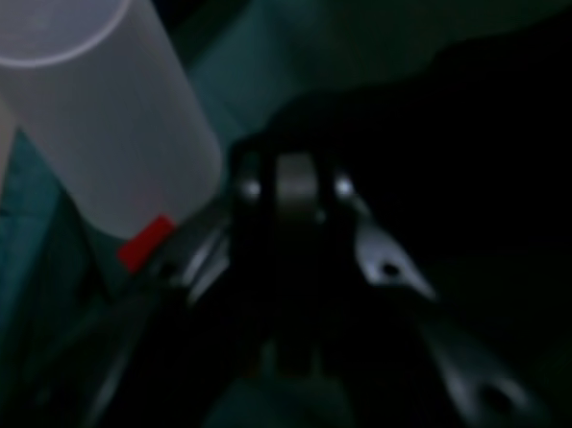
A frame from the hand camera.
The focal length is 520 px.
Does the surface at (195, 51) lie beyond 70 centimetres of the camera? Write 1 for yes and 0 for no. 0
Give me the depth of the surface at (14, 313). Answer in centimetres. 25.7 centimetres from the camera.
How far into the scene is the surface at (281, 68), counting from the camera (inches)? About 12.4 inches from the camera.
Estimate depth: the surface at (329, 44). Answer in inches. It's 12.5 inches away.
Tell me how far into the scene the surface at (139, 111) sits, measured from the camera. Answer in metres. The surface at (139, 111) sits about 0.202 metres away.
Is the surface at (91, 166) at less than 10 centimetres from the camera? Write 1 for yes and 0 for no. 0
